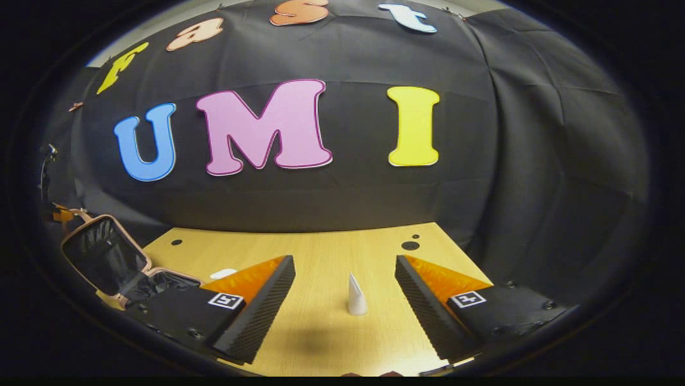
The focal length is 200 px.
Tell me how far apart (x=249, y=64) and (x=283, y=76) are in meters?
0.121

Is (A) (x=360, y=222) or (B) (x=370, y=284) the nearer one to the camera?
(B) (x=370, y=284)

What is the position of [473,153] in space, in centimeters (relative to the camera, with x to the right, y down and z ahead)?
(44.8, -15.3, 53.6)

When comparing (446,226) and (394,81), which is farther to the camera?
(446,226)

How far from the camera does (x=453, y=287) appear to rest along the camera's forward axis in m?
0.084

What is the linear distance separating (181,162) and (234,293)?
61.1 centimetres

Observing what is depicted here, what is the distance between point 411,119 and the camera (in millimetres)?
476

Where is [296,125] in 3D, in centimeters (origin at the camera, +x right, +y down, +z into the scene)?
(-11.4, -19.1, 45.5)

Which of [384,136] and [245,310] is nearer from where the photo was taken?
[245,310]

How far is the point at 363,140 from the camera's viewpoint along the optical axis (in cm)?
49.5

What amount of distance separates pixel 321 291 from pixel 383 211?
33.9cm

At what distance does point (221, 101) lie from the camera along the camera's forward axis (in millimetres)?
388

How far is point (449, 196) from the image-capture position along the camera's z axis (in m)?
0.606

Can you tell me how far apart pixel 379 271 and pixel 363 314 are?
0.528ft

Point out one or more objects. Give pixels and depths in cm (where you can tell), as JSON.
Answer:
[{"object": "white tube", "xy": [356, 295]}, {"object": "table", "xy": [326, 251], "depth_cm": 56.5}, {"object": "open suitcase", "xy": [106, 256]}]

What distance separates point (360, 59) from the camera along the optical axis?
0.390 m

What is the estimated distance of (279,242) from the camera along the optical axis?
2.000 feet

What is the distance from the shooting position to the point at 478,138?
0.512 m
